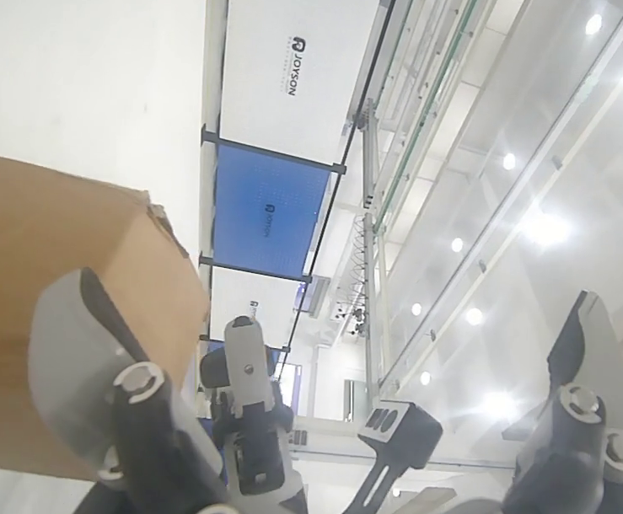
Is it the spot at pixel (x=311, y=8) or the spot at pixel (x=110, y=34) that's farther from the camera?
Answer: The spot at pixel (x=311, y=8)
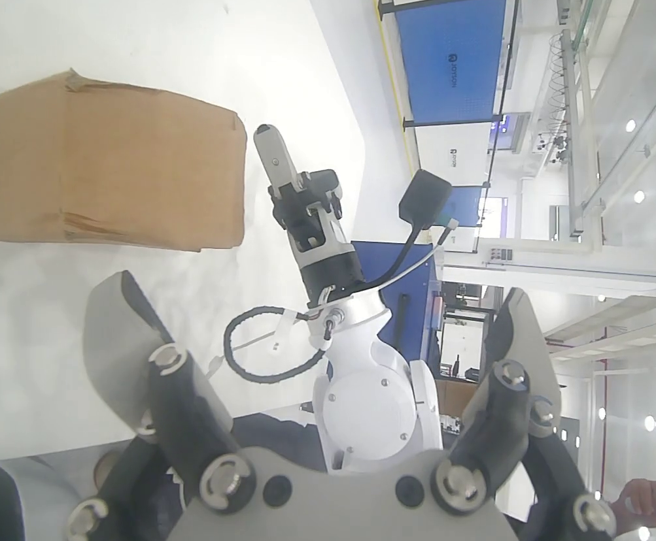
Is it the spot at pixel (x=185, y=335) or the spot at pixel (x=612, y=208) that's farther from the camera?
Answer: The spot at pixel (x=612, y=208)
